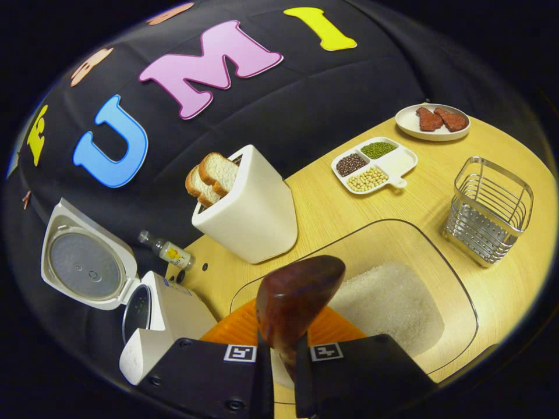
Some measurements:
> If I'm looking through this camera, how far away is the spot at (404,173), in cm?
28.0 cm
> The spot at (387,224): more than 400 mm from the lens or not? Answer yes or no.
no
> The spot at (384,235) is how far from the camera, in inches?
9.5 in
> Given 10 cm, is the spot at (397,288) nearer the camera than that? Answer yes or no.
no
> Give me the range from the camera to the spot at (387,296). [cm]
17.2 cm
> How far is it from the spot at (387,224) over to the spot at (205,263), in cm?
46.7 cm
